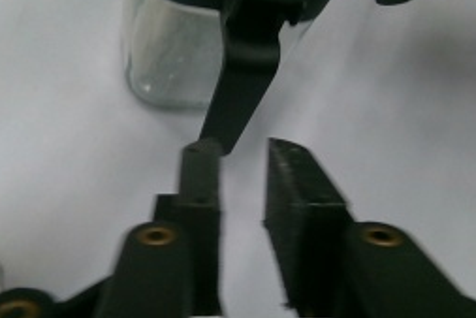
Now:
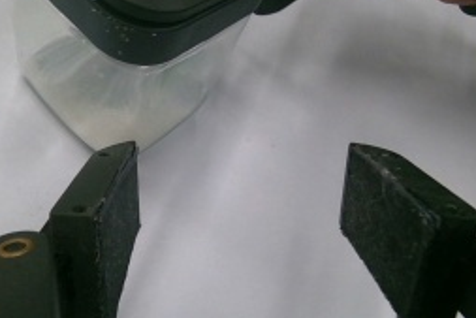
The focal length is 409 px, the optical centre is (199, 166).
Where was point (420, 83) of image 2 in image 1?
[462, 69]
